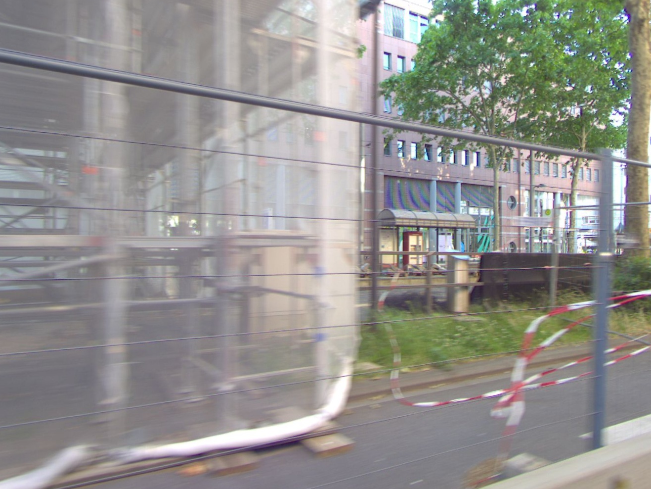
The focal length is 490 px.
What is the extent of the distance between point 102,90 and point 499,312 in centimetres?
627

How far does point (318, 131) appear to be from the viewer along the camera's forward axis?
433 centimetres

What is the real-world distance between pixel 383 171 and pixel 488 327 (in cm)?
3101

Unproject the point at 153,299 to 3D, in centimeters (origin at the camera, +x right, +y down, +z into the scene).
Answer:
(-119, 36, 332)

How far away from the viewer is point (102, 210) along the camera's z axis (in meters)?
3.14

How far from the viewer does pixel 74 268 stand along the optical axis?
352 cm

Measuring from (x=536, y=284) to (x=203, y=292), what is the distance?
693 centimetres

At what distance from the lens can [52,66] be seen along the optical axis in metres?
2.93

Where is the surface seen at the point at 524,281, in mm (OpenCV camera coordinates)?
(3653, 648, 9044)

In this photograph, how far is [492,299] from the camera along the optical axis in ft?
26.7

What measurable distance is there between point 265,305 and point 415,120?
430 centimetres

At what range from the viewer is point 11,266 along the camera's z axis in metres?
2.83

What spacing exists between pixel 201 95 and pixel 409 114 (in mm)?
1851

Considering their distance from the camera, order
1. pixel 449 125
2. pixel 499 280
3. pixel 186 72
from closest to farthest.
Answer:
pixel 186 72, pixel 449 125, pixel 499 280

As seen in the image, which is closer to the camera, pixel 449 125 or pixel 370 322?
pixel 449 125

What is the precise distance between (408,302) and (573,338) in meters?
2.37

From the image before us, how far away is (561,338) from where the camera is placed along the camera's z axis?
6.94 m

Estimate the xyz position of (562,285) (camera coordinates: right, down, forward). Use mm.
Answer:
(4338, 729, 9042)

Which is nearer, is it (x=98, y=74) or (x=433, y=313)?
(x=98, y=74)

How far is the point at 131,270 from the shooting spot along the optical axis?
3.19 meters

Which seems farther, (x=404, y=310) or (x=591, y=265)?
(x=404, y=310)

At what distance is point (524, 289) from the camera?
28.8 ft

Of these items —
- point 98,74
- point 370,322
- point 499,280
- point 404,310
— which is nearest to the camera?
point 98,74
